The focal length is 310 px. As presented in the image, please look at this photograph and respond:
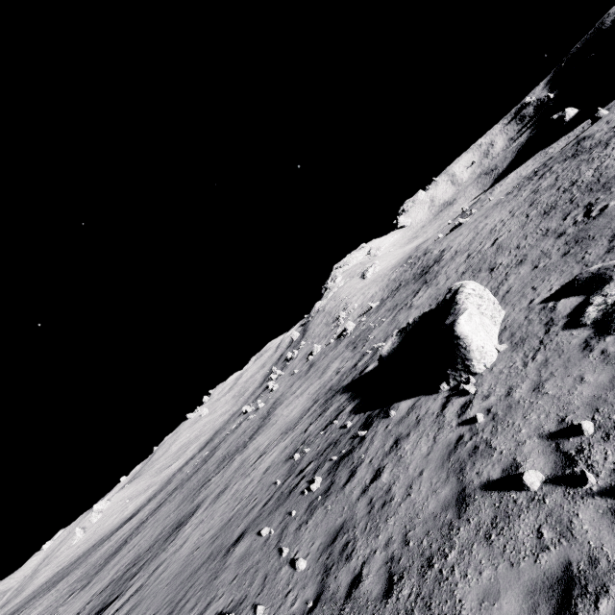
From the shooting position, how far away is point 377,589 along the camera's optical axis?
6.14 metres

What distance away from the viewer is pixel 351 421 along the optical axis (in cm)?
1562

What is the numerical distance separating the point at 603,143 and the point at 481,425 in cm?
3173

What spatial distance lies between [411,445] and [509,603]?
17.2 feet

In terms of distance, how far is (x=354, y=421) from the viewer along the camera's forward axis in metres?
15.3

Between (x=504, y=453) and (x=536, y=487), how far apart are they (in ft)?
4.05

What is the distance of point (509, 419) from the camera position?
744 centimetres

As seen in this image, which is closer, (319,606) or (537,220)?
(319,606)

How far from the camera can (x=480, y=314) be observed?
11.6 m

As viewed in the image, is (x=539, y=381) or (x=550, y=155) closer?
(x=539, y=381)

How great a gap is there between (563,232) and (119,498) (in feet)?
329

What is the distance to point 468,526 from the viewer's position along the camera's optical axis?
5.86m

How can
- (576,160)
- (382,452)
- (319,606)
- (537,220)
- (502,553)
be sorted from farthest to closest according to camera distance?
(576,160), (537,220), (382,452), (319,606), (502,553)

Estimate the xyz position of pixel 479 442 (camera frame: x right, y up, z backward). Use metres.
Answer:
(4.22, -3.30, -7.52)

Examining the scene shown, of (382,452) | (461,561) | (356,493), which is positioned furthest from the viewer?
(382,452)

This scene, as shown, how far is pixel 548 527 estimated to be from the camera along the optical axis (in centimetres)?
484

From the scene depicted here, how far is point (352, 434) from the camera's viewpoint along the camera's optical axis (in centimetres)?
1399

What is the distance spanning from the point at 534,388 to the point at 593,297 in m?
3.68

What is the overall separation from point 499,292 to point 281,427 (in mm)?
20252

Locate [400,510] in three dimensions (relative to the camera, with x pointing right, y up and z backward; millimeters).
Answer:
(2275, -4985, -7543)

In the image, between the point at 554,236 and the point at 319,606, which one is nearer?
the point at 319,606

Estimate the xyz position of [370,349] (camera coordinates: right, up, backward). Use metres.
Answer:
(5.78, -3.84, -28.25)

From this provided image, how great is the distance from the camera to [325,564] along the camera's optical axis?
7.88 metres
